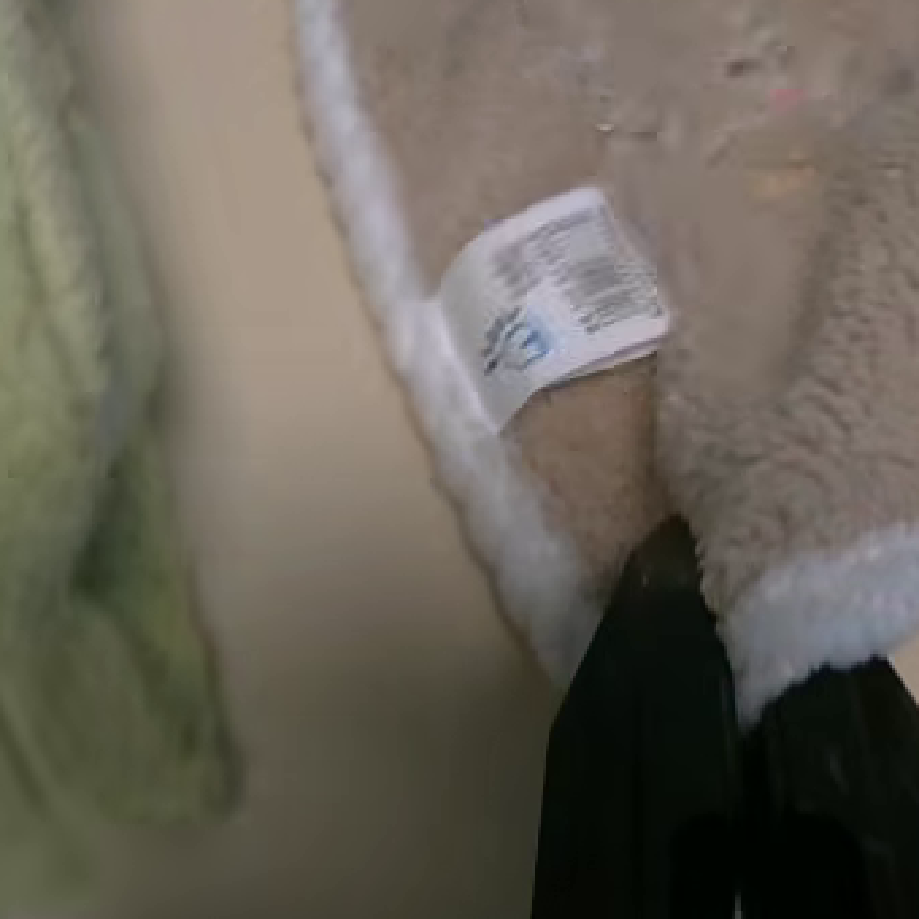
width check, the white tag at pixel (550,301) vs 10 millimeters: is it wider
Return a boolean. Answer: true
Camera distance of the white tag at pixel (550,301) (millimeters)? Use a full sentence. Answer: The scene depth at the white tag at pixel (550,301) is 125 millimeters.
